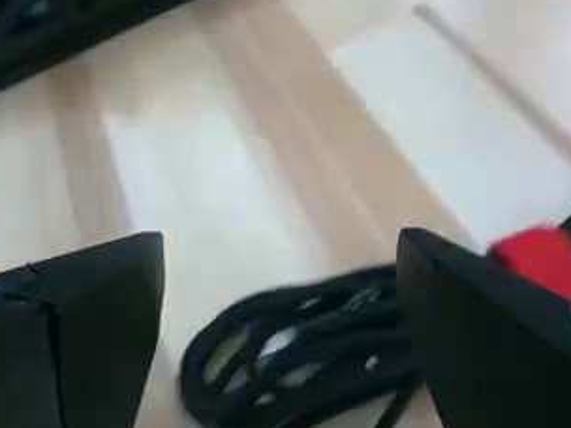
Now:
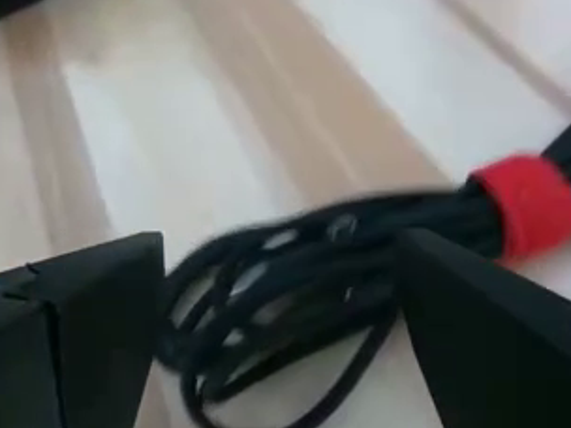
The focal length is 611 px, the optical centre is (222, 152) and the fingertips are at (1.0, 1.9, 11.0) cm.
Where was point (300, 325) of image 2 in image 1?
[328, 387]
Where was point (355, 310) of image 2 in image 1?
[382, 378]
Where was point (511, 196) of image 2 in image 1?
[529, 266]
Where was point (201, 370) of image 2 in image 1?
out of view
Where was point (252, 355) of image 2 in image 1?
[282, 418]
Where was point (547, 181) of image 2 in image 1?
[564, 253]
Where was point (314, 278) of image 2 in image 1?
[341, 344]
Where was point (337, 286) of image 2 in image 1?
[362, 352]
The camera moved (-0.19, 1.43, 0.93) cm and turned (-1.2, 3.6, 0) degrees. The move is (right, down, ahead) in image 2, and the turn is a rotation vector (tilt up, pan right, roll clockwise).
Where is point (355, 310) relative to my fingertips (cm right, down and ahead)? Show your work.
Same point in image 1: (382, 378)
Lens distortion: small
Without the rotation = (382, 378) rotated by (1.2, -3.6, 0) degrees = (341, 360)
Parallax in y = 360 - 310 = 50 px
Pixels from centre = 360 - 152 = 208 px
Depth = (focal length · move down - pixels from centre · move ahead) / parallax = (611 · 1.43 - 208 · 0.93) / 50 = (873.73 - 193.44) / 50 = 680.29 / 50 = 13.6 cm
Right of the camera = (x - centre x) · depth / focal length = (355 - 222) · 13.6 / 611 = 3.0 cm
Down from the camera = (y - centre y) · depth / focal length = (310 - 152) · 13.6 / 611 = 3.5 cm
Offset = (right, down, depth) - fingertips = (3.0, 3.5, 13.6) - (1.0, 1.9, 11.0) = (2.0, 1.6, 2.6) cm
Between the fingers? no
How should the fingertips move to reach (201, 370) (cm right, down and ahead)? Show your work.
Same point in image 1: out of view, so can't triangulate
Depth ≈ 13.4 cm
Right of the camera = (x - centre x) · depth / focal length = (201 - 222) · 13.4 / 611 = -0.5 cm
Down from the camera = (y - centre y) · depth / focal length = (370 - 152) · 13.4 / 611 = 4.8 cm
Offset = (right, down, depth) - fingertips = (-0.5, 4.8, 13.4) - (1.0, 1.9, 11.0) = (-1.5, 2.9, 2.4) cm
Between the fingers? no
